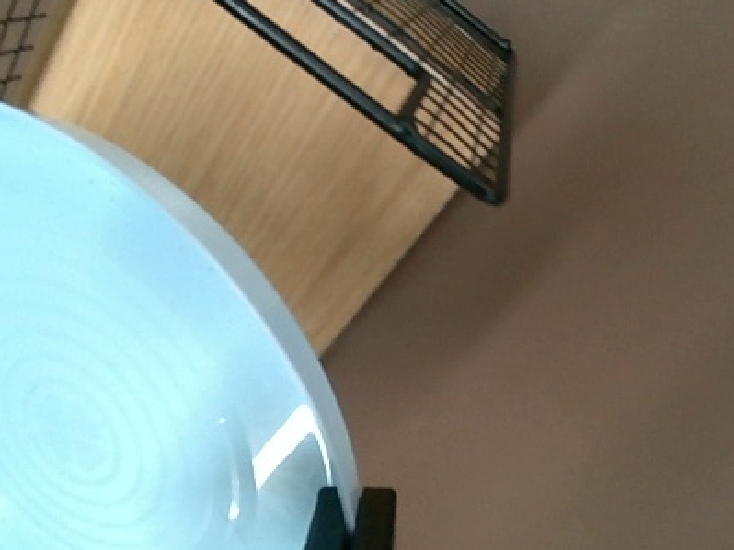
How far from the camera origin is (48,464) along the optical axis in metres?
0.198

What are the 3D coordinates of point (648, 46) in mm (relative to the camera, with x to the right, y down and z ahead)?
(148, -120, 366)

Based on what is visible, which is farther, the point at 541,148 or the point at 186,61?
the point at 541,148

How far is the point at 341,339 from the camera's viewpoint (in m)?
0.483

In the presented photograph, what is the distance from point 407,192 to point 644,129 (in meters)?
0.193

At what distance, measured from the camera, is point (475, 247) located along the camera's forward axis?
43.4 centimetres

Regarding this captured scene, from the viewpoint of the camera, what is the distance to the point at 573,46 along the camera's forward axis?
0.373 m

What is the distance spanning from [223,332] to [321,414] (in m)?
0.031

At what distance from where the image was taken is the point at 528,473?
0.502 metres

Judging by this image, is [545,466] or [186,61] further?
[545,466]

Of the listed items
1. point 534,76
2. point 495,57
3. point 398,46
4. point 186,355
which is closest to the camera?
point 186,355

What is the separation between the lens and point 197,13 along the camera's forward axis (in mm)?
246

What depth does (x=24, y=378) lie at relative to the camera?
0.188 m

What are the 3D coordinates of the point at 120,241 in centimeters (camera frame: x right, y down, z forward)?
(-5.2, -0.7, 15.5)

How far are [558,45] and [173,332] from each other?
0.290 metres

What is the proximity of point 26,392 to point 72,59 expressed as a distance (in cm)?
13.1

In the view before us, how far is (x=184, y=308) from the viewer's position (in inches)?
6.24

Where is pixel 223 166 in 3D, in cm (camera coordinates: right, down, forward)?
(-5.3, -4.0, 26.9)

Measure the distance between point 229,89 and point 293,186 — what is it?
4.1 centimetres

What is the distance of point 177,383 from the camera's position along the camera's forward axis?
0.171 meters

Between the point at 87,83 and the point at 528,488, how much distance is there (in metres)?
0.396

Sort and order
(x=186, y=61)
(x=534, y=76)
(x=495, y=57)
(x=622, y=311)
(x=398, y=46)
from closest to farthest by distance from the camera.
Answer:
(x=398, y=46)
(x=186, y=61)
(x=495, y=57)
(x=534, y=76)
(x=622, y=311)

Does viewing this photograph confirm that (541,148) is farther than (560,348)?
No
